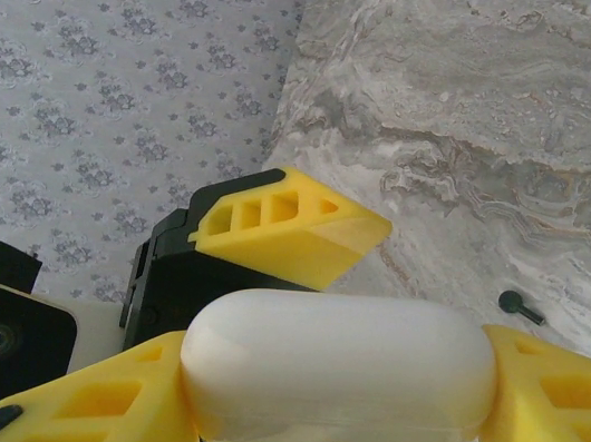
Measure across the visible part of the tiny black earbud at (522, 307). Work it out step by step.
True size ≈ 3.2 cm
Edges: (499, 296), (543, 318)
Size in pixels = √((543 − 499)² + (318 − 296)²) = 49 px
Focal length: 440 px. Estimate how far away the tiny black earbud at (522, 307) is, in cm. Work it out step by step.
Depth = focal length × true size / size in pixels = 440 × 3.2 / 49 = 28.7 cm
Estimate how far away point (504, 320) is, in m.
0.312
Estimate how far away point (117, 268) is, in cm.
65.4
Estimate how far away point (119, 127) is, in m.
0.635
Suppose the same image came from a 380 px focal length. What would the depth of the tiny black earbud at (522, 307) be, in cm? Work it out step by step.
Depth = focal length × true size / size in pixels = 380 × 3.2 / 49 = 24.8 cm
